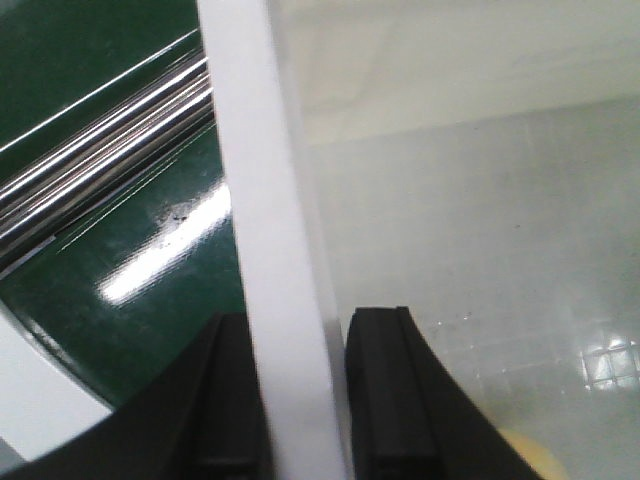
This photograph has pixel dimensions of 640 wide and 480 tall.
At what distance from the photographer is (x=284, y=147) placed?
0.106 m

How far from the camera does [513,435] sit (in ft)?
0.970

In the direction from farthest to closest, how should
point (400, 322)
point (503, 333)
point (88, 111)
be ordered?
point (88, 111)
point (503, 333)
point (400, 322)

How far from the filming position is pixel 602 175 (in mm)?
338

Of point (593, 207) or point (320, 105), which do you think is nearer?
point (320, 105)

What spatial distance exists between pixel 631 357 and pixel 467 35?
0.785 feet

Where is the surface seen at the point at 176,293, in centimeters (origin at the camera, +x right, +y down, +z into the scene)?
(-11.2, 6.5, 42.9)

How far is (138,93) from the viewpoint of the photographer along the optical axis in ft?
1.678

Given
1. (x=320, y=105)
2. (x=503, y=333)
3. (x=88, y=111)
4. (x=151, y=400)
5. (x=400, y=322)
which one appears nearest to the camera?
(x=151, y=400)

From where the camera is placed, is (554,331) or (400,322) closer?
(400,322)

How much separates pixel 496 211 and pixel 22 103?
0.454 m

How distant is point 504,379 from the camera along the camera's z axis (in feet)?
1.019

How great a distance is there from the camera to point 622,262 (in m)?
0.332

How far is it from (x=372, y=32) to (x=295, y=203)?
12.5 centimetres

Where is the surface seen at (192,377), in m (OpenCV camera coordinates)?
(-0.019, 0.027, 0.083)

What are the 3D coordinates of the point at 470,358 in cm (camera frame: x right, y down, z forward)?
(10.2, 8.7, 31.0)

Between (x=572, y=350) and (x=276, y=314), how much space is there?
0.291 meters

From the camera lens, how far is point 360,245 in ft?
1.042

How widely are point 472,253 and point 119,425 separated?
287mm

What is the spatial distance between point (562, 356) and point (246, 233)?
290mm

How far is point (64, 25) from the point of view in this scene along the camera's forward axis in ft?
1.758

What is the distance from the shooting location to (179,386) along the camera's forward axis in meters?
0.081

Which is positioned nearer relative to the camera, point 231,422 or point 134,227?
point 231,422
